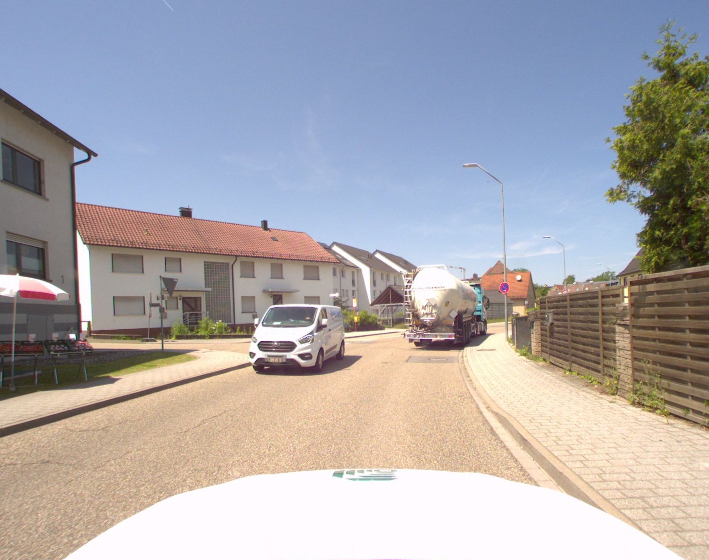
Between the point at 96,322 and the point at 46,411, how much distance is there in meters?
22.1

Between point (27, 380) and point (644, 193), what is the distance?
39.5ft

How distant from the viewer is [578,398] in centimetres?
632

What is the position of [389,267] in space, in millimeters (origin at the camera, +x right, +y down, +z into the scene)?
(5876, -1942, 67108)

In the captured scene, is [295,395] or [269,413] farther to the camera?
[295,395]

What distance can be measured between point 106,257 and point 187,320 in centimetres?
615

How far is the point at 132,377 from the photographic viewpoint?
9316 mm

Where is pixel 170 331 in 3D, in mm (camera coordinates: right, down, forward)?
(-12327, 3458, 26473)

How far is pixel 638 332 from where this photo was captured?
222 inches

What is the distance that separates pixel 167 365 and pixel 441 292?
11.2 metres

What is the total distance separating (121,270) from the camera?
26.2 metres

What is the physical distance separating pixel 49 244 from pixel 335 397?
12.5 meters

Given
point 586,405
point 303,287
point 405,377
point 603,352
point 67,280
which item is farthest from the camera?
point 303,287

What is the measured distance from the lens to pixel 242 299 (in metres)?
31.7

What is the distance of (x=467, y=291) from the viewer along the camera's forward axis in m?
22.0

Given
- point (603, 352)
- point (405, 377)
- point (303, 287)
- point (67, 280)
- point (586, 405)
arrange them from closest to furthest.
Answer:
1. point (586, 405)
2. point (603, 352)
3. point (405, 377)
4. point (67, 280)
5. point (303, 287)

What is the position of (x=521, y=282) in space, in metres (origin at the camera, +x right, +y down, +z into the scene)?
(32.14, 0.64, 76.37)

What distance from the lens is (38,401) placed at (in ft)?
21.9

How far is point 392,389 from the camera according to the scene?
8.22m

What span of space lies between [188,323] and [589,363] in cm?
2544

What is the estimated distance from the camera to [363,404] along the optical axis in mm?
6835

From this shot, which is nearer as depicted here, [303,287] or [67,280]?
[67,280]

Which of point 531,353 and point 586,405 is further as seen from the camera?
point 531,353
